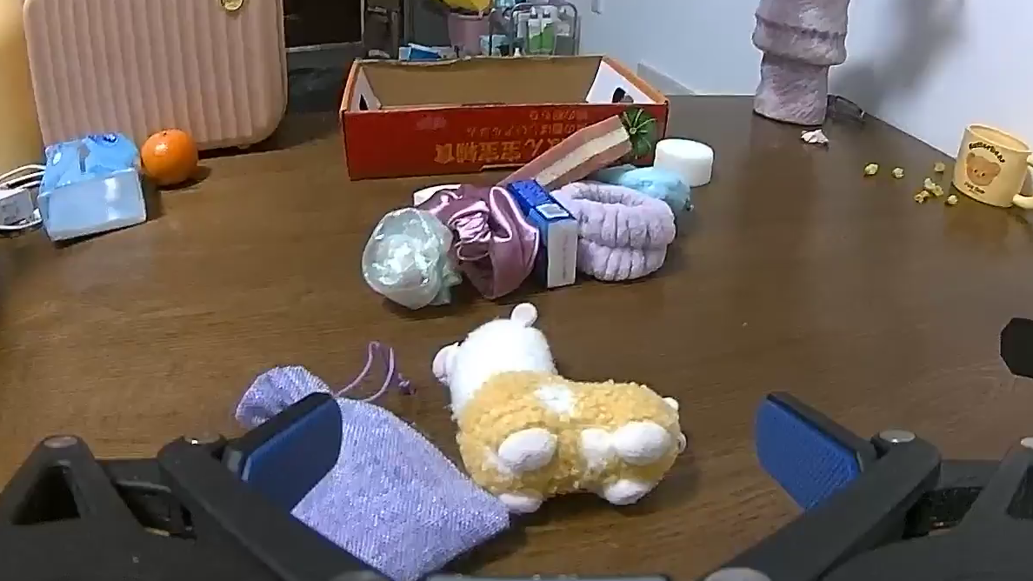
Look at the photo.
**Question:** How wide does the pale green scrunchie located at <407, 259> measure? Measure in inches. Leave out the unit.
**Answer:** 2.5

**Question:** Which one is farther, camera-wise: the pale green scrunchie located at <407, 259> or the open red cardboard box located at <503, 120>?
**Answer:** open red cardboard box

**Question:** Which is nearest the camera out of the blue-and-white box located at <555, 233> and the yellow-and-white plush toy?
**Answer:** yellow-and-white plush toy

**Question:** Do you think the fluffy lilac headband or the lilac drawstring pouch is closer to the camera?
**Answer:** lilac drawstring pouch

**Question:** Which is the far one, the shiny purple scrunchie located at <489, 237> or the brown table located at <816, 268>?
**Answer:** brown table

**Question:** I'd like to know the width of the fluffy lilac headband. Measure in inches. Leave out the unit.
**Answer:** 2.8

